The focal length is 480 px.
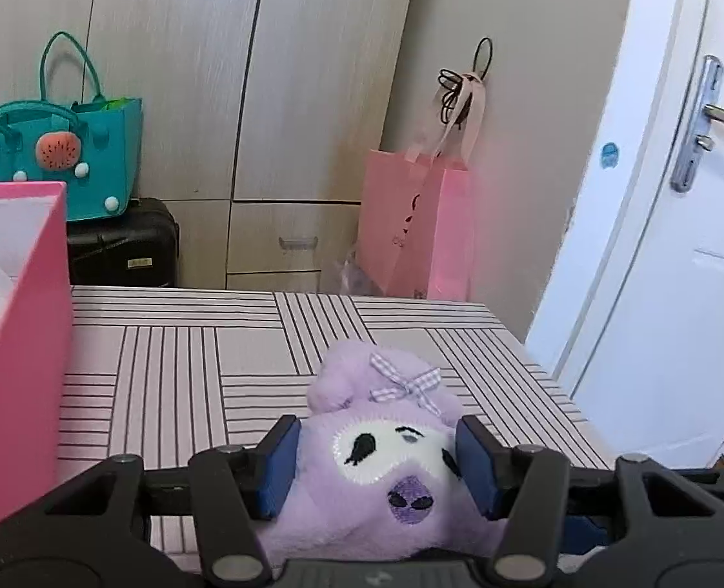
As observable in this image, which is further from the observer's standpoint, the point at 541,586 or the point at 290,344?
the point at 290,344

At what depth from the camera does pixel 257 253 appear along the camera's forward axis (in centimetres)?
115.8

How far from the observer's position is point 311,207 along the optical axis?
1.16 metres

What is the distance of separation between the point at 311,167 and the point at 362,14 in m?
0.38

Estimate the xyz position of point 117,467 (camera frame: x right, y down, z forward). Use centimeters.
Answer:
(-5.0, 3.5, 8.5)

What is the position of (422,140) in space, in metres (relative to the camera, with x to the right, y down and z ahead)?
(0.115, -0.294, 0.884)

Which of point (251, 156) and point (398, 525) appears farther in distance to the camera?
point (251, 156)

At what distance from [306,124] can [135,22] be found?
455 millimetres

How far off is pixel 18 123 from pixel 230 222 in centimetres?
55.6

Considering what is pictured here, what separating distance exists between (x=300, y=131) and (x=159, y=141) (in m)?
0.32

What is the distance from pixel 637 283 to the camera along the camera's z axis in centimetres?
66.9

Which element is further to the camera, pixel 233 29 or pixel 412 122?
pixel 412 122

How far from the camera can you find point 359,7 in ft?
3.11

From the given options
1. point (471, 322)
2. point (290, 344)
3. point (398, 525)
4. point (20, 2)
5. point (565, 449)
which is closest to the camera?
point (398, 525)

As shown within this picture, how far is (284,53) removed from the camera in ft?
3.09

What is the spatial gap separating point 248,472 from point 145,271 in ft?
2.71

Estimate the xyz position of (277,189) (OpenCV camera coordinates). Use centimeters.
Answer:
(-19.8, -24.4, 109.9)

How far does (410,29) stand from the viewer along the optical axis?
3.449 feet

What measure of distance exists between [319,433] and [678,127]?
0.68m

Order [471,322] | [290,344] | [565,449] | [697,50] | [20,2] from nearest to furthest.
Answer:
1. [565,449]
2. [290,344]
3. [471,322]
4. [697,50]
5. [20,2]

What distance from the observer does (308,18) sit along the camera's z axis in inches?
36.25

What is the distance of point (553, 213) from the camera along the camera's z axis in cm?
62.0

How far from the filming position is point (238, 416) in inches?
11.12
